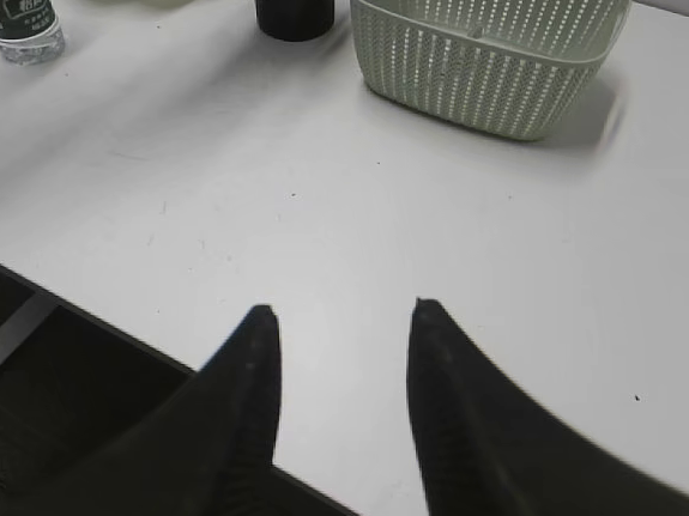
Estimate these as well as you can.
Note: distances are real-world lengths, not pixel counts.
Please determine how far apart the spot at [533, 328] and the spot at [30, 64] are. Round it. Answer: Estimated: 48 cm.
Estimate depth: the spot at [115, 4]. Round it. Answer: Approximately 58 cm.
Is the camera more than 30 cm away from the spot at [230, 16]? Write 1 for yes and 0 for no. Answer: 1
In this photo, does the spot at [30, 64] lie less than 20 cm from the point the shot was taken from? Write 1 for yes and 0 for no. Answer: 0
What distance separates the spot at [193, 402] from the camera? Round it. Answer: Around 8 cm.
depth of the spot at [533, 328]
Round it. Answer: Roughly 38 cm from the viewpoint.
